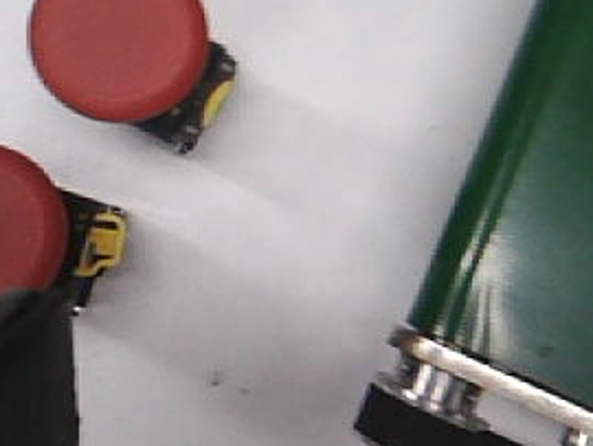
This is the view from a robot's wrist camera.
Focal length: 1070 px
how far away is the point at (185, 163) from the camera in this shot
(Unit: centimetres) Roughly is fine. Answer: It's roughly 31 centimetres from the lens.
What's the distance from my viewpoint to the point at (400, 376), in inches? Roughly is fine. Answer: It's roughly 9 inches from the lens.
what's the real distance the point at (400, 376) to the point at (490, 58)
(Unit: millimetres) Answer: My estimate is 111 millimetres.
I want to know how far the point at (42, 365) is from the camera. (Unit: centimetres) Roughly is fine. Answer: Approximately 11 centimetres.
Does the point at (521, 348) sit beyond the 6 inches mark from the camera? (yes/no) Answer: Yes.
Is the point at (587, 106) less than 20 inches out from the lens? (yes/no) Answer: Yes.
